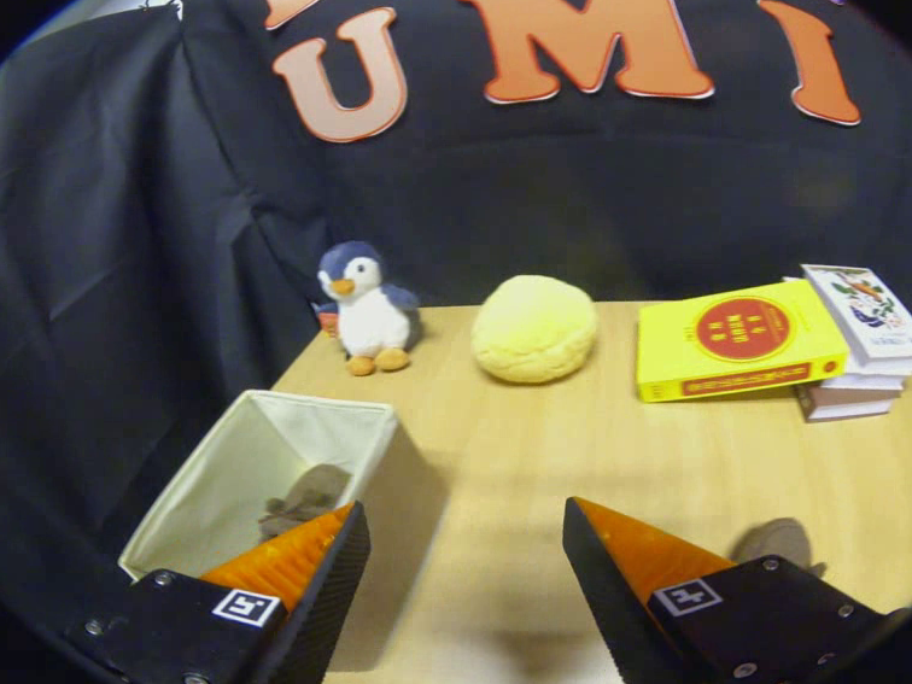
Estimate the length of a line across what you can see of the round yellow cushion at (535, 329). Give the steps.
Actual size ≈ 16.0 cm
Edges: (471, 329), (597, 329)
Size in the image = 597 - 471 = 126 px
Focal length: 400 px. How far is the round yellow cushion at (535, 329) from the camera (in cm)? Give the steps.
Distance = focal length · actual size / size in the image = 400 · 16.0 / 126 = 50.8 cm
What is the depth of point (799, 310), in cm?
36.5
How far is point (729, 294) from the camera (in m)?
0.465
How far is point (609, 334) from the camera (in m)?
0.560
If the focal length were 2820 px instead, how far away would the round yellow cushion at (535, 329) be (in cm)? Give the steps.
Distance = focal length · actual size / size in the image = 2820 · 16.0 / 126 = 358.1 cm
